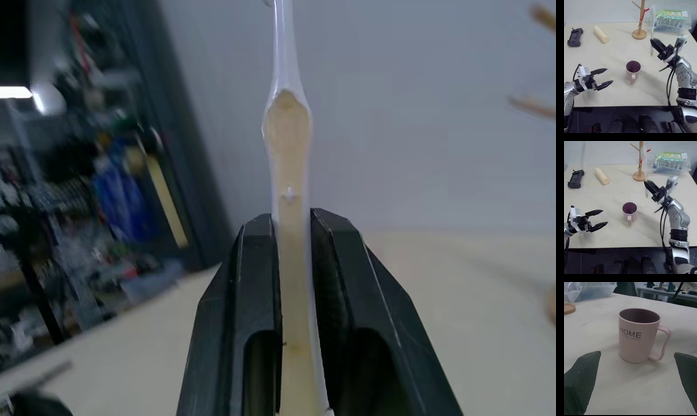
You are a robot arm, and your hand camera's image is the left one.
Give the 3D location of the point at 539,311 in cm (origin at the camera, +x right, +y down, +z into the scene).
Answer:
(27.5, 10.9, 36.6)

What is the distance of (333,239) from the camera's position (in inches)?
3.01

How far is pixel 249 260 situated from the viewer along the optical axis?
0.071 metres

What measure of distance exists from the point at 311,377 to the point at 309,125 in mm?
66

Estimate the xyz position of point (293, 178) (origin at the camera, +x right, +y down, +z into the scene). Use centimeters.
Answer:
(0.4, -0.8, 9.2)

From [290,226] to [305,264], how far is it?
0.010 m

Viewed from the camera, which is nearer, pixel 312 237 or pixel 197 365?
pixel 197 365

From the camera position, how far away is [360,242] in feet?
0.250

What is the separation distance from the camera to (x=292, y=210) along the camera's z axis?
0.286ft

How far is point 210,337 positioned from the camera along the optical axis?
60mm

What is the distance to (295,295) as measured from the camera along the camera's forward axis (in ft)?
0.263

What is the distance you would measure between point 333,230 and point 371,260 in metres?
0.012

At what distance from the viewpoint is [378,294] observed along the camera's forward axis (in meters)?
0.063

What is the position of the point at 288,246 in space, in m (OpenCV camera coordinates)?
(0.003, 0.009, 0.083)

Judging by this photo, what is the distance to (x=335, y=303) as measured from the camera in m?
0.065

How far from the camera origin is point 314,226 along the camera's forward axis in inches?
3.49
